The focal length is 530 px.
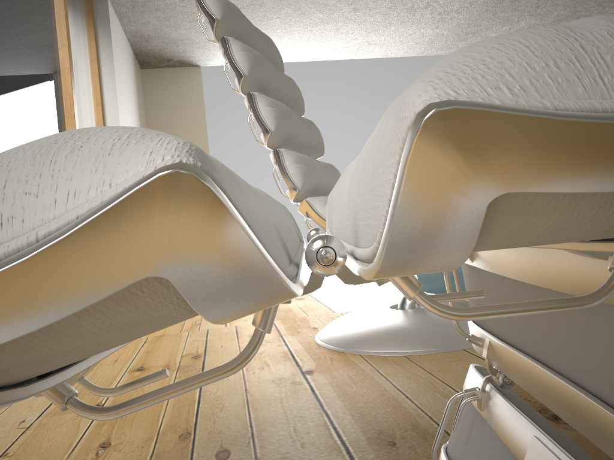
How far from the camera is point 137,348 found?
162 centimetres

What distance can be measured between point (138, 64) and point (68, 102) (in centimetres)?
312

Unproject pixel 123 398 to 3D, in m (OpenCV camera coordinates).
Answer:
(-0.39, 0.39, 1.12)

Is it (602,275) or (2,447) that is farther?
(2,447)

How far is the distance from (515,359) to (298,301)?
1813mm

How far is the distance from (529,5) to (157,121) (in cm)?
454

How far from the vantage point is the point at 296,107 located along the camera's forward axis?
1.75m

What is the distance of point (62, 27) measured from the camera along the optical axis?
11.6 feet

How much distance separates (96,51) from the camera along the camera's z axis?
179 inches

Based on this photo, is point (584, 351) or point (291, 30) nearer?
point (584, 351)

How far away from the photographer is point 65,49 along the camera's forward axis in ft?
11.7

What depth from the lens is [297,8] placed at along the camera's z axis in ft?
17.3

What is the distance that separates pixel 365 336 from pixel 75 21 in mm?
3674

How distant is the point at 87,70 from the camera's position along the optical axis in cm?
420

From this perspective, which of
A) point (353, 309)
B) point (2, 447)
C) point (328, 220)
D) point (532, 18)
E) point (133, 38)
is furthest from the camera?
point (532, 18)

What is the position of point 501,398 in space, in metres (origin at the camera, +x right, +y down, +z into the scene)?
(0.18, 0.17, 0.50)

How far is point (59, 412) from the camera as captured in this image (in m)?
1.06

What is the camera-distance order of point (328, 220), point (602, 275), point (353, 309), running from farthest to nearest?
point (353, 309)
point (328, 220)
point (602, 275)

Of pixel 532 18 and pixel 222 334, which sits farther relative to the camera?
pixel 532 18

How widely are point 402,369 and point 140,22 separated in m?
5.01

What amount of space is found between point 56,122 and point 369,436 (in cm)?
300

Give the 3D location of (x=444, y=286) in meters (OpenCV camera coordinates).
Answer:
(0.58, 0.31, 2.25)

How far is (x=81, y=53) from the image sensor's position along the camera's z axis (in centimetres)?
406
